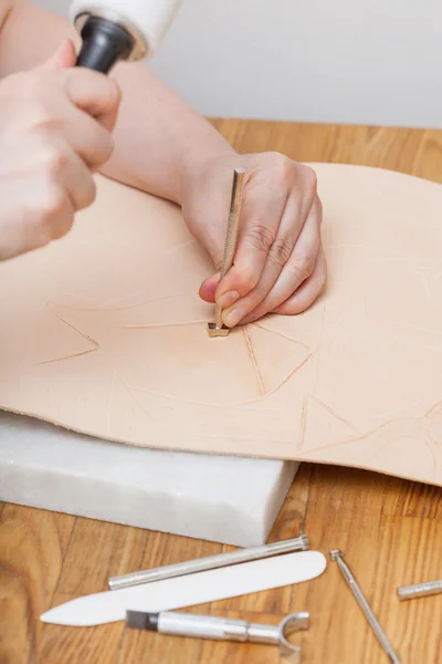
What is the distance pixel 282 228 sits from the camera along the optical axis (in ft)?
3.32

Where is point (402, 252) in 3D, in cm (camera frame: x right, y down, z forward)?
(21, -9, 108)

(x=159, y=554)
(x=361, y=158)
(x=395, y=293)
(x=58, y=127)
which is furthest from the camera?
(x=361, y=158)

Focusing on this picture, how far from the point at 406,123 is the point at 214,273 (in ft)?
3.06

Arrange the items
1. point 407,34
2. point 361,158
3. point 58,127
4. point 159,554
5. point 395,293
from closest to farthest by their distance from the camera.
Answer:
point 58,127
point 159,554
point 395,293
point 361,158
point 407,34

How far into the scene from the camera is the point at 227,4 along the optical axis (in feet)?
5.78

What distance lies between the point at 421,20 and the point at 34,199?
1.23 metres

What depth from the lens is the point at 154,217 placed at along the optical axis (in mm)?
1149

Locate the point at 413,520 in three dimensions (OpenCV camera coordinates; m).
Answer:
(0.17, 0.17, 0.85)

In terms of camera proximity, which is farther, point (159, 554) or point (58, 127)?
point (159, 554)

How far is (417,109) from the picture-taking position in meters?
1.82

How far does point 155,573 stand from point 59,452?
0.16 meters

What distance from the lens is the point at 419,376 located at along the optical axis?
0.93 meters

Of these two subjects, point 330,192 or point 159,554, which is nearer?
point 159,554

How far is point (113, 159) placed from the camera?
118 centimetres

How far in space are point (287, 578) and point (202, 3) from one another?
128 cm

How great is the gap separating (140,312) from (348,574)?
1.21ft

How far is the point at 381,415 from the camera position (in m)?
0.89

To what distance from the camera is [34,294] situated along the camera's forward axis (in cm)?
103

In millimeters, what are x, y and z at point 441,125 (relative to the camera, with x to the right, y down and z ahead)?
(427, -399, 1822)

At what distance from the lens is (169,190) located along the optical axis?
1.15 meters

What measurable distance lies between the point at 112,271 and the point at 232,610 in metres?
0.44
